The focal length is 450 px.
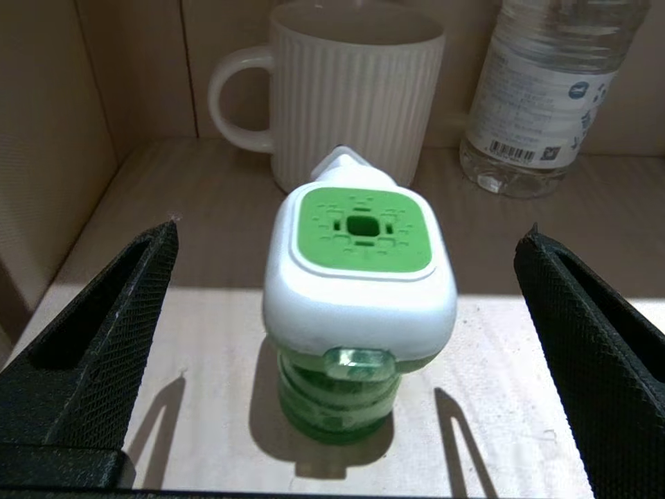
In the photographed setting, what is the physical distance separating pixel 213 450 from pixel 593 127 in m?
0.321

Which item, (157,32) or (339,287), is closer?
(339,287)

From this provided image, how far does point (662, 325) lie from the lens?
215mm

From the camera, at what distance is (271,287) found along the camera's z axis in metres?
0.105

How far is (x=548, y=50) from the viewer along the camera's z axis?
226mm

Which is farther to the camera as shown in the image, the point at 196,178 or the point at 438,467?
the point at 196,178

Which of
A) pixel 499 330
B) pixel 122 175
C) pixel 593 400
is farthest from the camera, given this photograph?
pixel 122 175

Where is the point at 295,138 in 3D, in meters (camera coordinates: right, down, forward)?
(-0.019, -0.055, 0.226)

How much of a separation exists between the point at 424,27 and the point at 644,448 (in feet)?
0.710

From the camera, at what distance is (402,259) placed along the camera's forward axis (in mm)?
108

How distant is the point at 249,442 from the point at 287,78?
15.7 cm

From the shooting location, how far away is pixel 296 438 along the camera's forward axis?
160 mm

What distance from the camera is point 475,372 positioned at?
18.7cm

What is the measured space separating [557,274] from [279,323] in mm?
61

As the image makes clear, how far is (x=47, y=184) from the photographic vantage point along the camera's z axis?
19.4cm

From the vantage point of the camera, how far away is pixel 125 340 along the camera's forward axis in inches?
3.39

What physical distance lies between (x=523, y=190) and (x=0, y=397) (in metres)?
0.272

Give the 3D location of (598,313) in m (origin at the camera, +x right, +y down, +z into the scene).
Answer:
(0.051, 0.012, 0.088)

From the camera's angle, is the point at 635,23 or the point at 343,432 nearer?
the point at 343,432

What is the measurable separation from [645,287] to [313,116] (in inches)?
7.42

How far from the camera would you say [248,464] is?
15.2 cm

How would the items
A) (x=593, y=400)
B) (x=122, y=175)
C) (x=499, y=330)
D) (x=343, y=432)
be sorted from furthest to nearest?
(x=122, y=175), (x=499, y=330), (x=343, y=432), (x=593, y=400)

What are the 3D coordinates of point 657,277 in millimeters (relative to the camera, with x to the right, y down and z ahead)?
(169, 15, 241)
